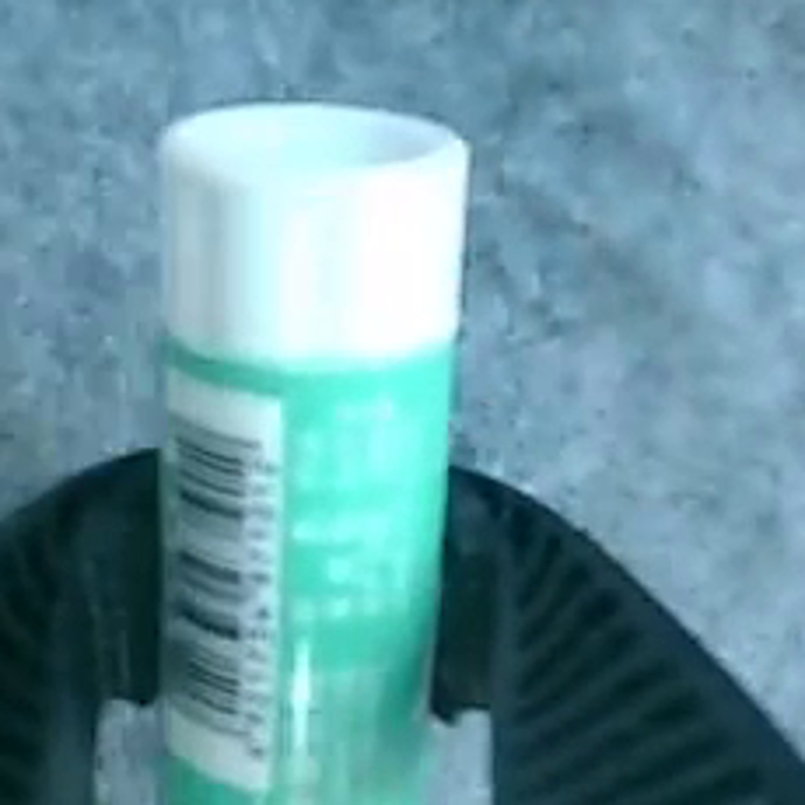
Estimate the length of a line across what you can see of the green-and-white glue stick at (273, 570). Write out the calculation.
Actual size ≈ 2.0 cm
Opposite edges: (161, 569), (438, 572)
Size in the image = √((438 - 161)² + (572 - 569)²) = 277 px
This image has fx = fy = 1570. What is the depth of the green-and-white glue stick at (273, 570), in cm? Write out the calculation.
Depth = focal length × actual size / size in the image = 1570 × 2.0 / 277 = 11.3 cm
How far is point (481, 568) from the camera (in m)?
0.12
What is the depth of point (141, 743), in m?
0.15
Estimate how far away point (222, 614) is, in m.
0.11
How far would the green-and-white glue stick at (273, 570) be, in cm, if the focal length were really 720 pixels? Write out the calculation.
Depth = focal length × actual size / size in the image = 720 × 2.0 / 277 = 5.2 cm
